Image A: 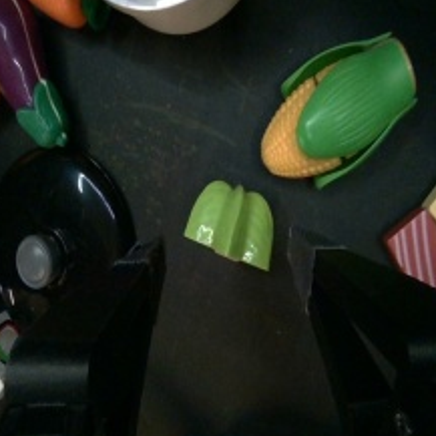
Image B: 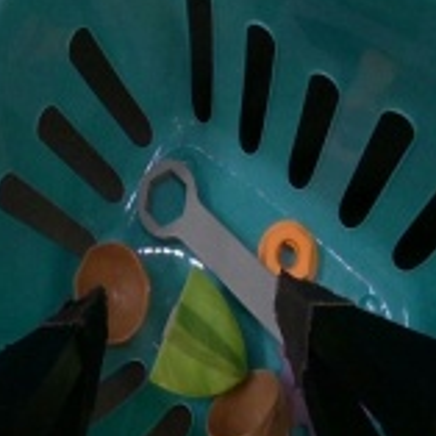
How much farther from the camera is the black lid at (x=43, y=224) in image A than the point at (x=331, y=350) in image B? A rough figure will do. 4 in
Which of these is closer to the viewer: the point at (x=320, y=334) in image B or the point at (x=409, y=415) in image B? the point at (x=409, y=415) in image B
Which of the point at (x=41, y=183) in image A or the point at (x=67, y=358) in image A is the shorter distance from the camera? the point at (x=67, y=358) in image A
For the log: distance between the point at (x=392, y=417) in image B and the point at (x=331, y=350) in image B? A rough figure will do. approximately 1 in
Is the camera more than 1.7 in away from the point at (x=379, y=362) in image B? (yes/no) yes
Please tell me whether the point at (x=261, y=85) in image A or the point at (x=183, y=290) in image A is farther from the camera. the point at (x=183, y=290) in image A
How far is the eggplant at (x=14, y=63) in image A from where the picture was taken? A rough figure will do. approximately 8 in
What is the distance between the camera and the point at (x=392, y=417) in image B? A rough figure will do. approximately 3 in
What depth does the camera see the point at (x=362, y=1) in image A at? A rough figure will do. approximately 7 in
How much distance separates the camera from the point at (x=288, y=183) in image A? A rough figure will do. approximately 8 in
